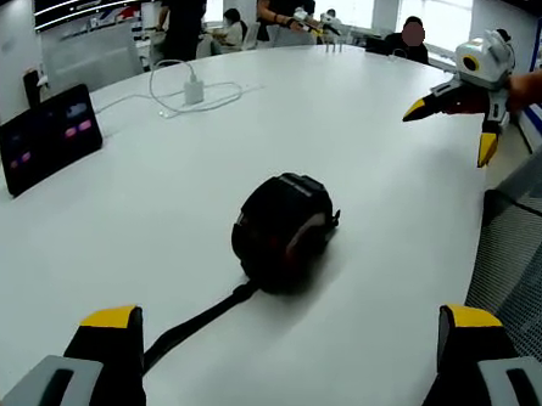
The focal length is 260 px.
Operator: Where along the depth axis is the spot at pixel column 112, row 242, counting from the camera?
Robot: Roughly 24.6 cm.
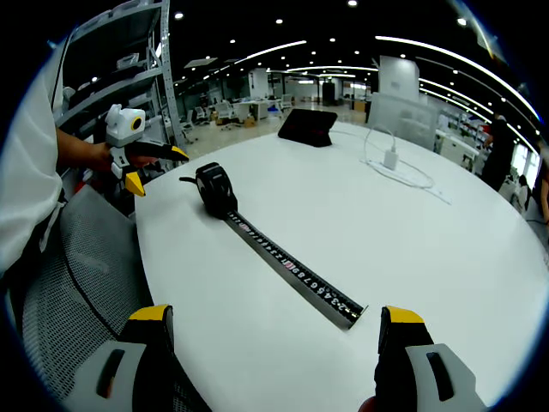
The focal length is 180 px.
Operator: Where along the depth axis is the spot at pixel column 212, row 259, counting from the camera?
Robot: Roughly 22.6 cm.
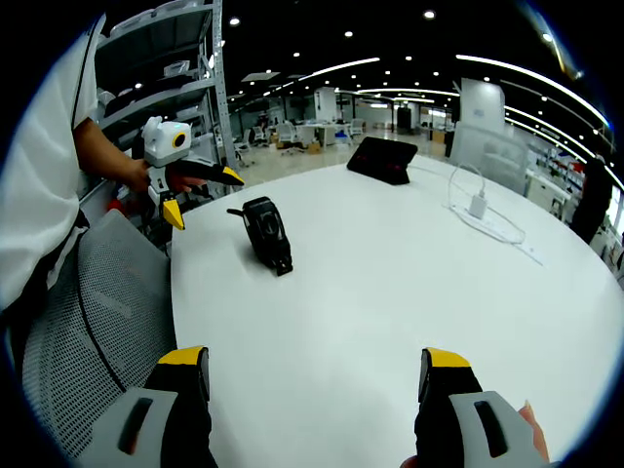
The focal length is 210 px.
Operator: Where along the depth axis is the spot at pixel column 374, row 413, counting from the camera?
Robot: Roughly 12.3 cm.
